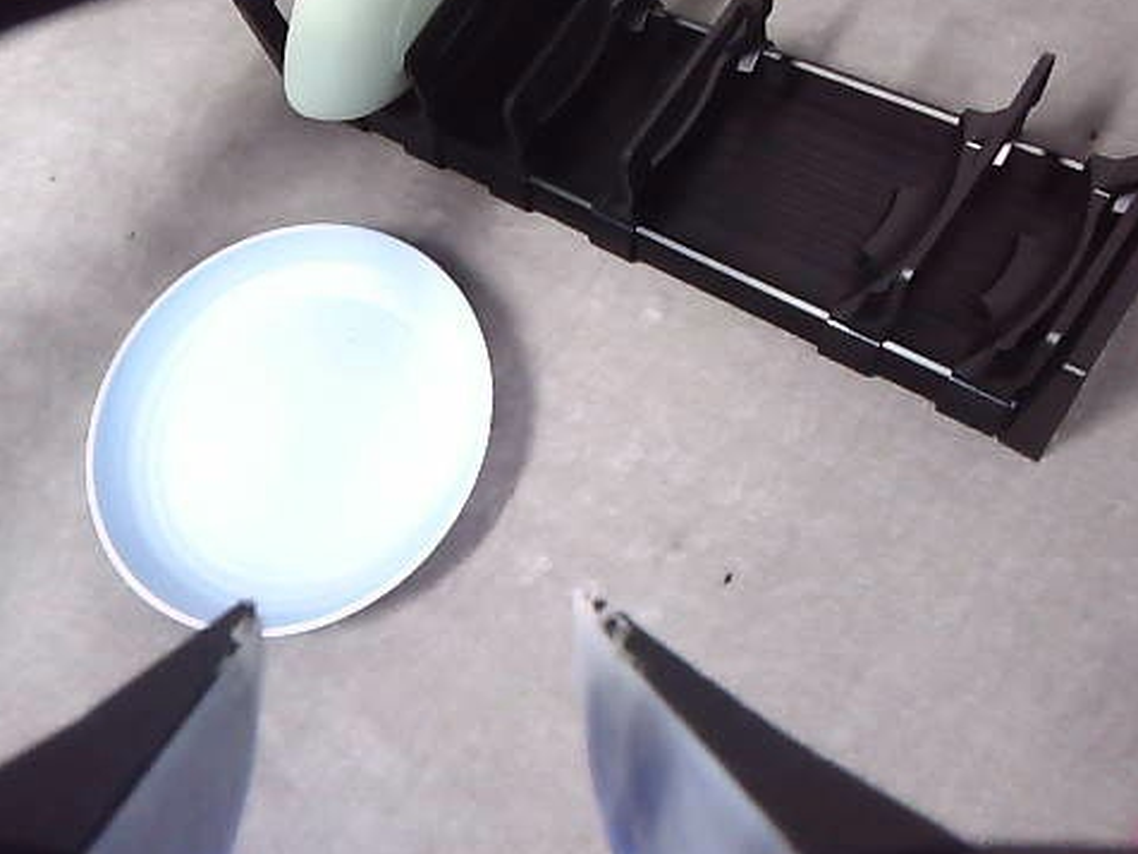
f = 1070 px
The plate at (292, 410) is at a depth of 516 mm.
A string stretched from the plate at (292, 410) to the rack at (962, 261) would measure 299 mm.
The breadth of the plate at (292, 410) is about 199 mm.
